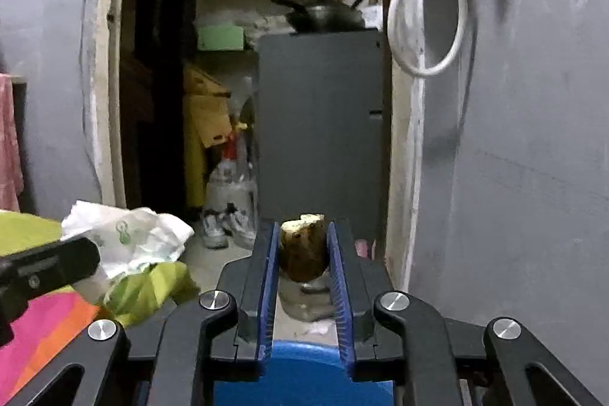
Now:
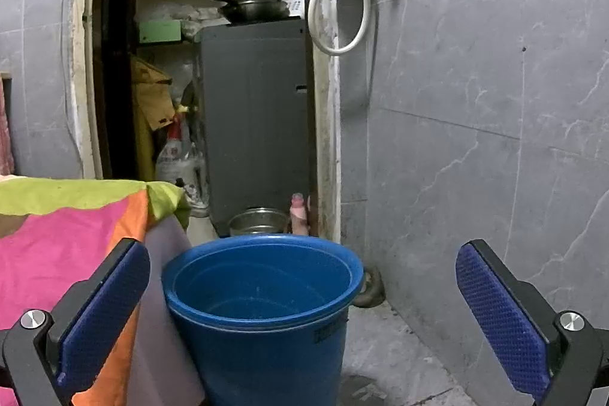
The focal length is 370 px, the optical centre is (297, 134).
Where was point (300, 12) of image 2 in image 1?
[377, 22]
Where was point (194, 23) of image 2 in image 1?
[259, 31]
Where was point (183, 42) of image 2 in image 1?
[245, 52]
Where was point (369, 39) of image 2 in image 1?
[464, 59]
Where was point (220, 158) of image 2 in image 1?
[273, 184]
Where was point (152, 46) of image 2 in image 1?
[212, 54]
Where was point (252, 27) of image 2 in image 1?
[321, 38]
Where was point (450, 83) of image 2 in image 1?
[581, 128]
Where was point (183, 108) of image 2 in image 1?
[242, 124]
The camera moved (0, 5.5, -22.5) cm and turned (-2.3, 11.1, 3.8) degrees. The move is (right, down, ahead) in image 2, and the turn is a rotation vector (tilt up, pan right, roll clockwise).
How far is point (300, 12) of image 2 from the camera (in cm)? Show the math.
In image 1: (377, 22)
Lens distortion: small
Without the rotation = (377, 22) rotated by (2.3, -11.1, -3.8) degrees = (297, 5)
Shift in y = 5 − 12 = -7 px, too small to triangulate
Depth by eye ≈ 164.3 cm
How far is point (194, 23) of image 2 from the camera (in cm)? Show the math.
In image 1: (259, 31)
Lens distortion: too large to triangulate
Depth by eye ≈ 208.5 cm
